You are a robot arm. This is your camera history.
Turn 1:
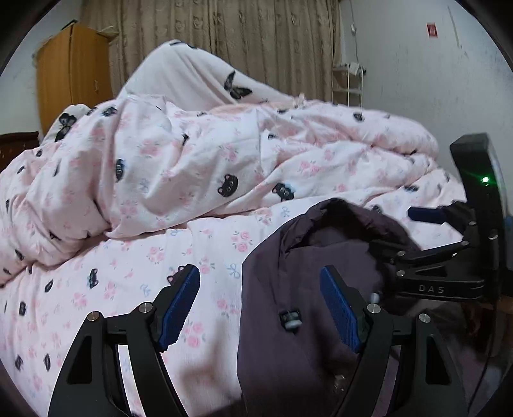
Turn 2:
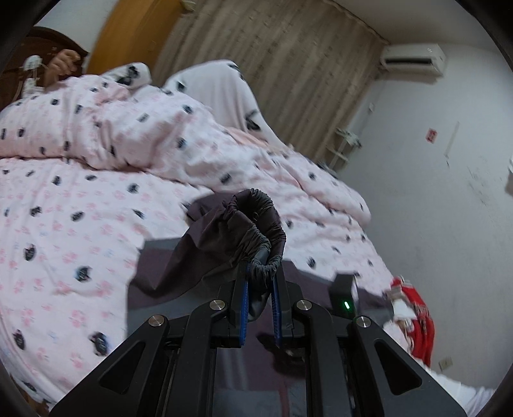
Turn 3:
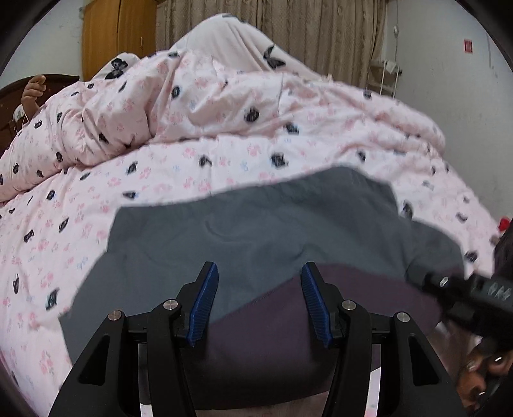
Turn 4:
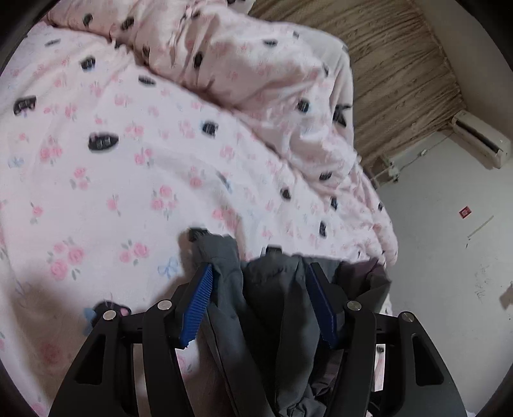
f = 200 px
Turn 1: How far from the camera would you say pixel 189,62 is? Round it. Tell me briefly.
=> Close to 50 cm.
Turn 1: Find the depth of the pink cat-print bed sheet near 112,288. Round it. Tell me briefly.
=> The camera is 21 cm from the pink cat-print bed sheet near 112,288.
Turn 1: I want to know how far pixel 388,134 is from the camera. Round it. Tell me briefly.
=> Roughly 36 cm from the viewpoint.
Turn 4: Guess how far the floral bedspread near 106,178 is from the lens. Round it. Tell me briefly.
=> Looks like 12 cm.
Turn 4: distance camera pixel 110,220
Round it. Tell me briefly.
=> Looks like 11 cm.
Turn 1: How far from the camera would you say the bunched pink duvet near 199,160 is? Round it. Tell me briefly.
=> The depth is 24 cm.
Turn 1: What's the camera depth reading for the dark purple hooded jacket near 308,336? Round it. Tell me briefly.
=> Depth: 14 cm.
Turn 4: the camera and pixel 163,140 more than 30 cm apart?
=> no
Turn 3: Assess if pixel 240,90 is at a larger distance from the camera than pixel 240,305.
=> yes
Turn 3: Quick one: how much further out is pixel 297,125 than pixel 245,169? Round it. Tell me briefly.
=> 6 cm, approximately.
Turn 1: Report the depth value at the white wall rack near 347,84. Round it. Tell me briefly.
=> It's about 143 cm away.
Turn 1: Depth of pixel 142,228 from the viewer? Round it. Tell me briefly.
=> Depth: 24 cm.
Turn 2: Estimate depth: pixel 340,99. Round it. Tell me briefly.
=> Somewhere near 185 cm.
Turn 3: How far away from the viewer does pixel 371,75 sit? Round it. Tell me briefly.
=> 138 cm, roughly.
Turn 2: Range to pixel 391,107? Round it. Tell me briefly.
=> Close to 151 cm.
